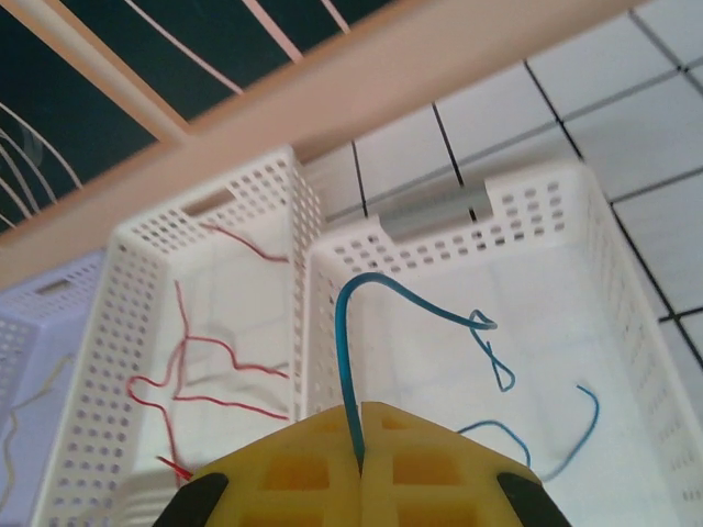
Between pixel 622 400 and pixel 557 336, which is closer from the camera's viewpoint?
pixel 622 400

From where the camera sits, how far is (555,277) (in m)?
0.33

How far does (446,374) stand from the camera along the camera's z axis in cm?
33.2

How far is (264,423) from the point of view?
15.21 inches

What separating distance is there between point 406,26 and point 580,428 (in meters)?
0.38

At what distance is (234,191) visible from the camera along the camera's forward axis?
466 millimetres

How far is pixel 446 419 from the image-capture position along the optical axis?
1.041 ft

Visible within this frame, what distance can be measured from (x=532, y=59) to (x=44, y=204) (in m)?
0.60

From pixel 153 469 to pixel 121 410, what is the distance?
0.07 m

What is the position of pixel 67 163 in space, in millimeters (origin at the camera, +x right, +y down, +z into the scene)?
(-329, -122, 499)

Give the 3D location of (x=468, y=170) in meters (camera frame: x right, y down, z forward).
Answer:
(0.112, -0.093, 0.414)

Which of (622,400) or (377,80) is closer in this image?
(622,400)

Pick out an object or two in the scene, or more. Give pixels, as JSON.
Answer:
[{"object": "red thin wire", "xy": [227, 347]}]

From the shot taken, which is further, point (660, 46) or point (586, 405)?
point (660, 46)

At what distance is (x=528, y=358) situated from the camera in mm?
311

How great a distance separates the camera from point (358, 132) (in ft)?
1.67

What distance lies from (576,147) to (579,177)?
0.389ft

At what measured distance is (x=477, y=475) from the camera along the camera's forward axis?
0.205ft
